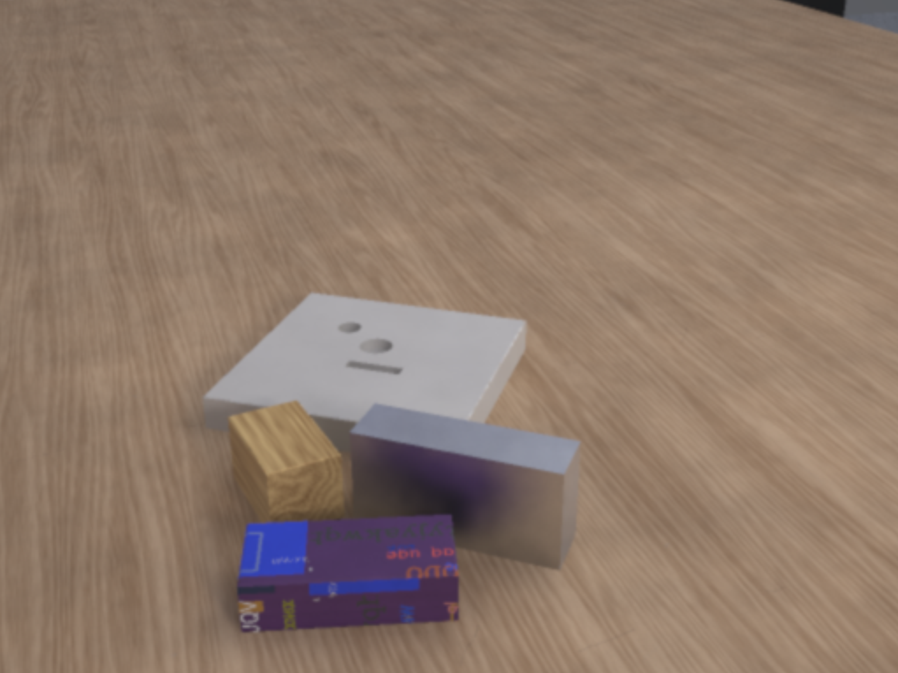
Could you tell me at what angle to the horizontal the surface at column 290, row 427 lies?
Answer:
Roughly 0°
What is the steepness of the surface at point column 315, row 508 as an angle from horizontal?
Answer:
Roughly 90°
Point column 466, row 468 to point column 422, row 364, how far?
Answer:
Roughly 11.4 cm
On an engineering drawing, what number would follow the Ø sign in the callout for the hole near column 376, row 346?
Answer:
Roughly 1.5 cm
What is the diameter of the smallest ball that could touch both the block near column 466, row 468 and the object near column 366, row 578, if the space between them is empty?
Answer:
Roughly 0.7 cm
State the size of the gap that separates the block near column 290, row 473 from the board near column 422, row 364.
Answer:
Roughly 1.1 cm
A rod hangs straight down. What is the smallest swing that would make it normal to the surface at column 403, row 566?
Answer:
Roughly 1°
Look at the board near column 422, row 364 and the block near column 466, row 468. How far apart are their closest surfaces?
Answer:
Roughly 2.3 cm
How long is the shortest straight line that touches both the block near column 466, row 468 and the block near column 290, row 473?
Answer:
Roughly 0.5 cm
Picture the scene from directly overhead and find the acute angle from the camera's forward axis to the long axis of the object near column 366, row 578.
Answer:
Roughly 86°
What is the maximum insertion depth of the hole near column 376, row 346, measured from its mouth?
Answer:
Roughly 0.5 cm
